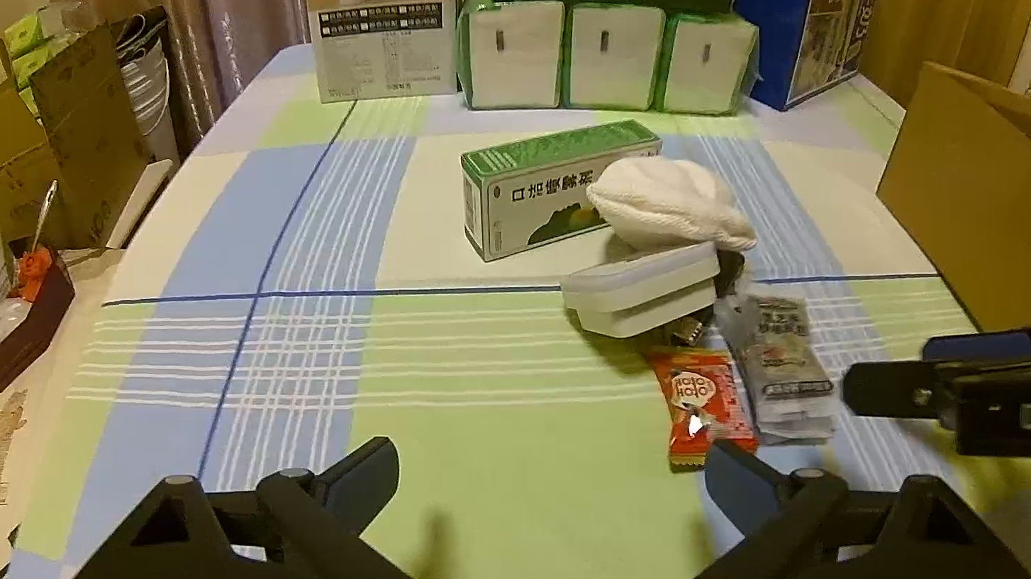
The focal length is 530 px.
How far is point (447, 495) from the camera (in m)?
0.20
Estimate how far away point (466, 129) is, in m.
0.40
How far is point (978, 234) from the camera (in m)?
0.27
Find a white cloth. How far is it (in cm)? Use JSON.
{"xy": [656, 203], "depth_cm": 23.5}
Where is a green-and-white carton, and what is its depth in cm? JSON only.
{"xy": [525, 190], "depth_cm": 27.4}
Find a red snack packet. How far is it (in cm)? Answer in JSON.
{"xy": [695, 379], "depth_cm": 23.3}
